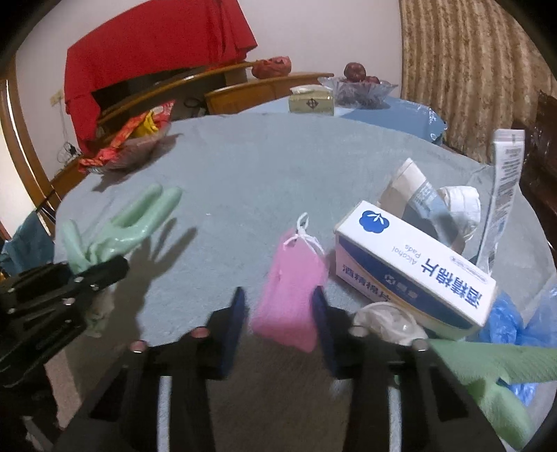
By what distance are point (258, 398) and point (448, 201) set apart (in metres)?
0.194

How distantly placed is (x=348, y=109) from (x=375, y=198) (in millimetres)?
455

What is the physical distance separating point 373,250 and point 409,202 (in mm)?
59

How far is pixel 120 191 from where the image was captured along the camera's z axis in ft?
1.172

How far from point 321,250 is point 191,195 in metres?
0.203

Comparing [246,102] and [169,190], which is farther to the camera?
[246,102]

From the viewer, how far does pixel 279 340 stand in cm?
13.2

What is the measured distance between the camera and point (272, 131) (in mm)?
413

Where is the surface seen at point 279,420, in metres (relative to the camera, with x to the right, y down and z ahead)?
(0.001, 0.110, 0.094)

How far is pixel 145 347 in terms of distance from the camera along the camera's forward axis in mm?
66

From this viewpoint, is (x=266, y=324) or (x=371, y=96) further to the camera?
(x=371, y=96)

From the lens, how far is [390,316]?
0.104m

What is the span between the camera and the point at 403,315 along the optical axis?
102 millimetres

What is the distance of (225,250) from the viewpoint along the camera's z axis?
0.653 ft

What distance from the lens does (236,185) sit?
28.0 cm

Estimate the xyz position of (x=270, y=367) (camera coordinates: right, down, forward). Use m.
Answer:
(-0.005, 0.085, 0.120)

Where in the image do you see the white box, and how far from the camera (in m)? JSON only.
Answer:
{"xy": [410, 274], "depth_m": 0.091}

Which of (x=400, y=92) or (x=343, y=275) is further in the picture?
(x=400, y=92)

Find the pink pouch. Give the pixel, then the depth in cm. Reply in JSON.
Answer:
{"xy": [291, 288], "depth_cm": 14.8}
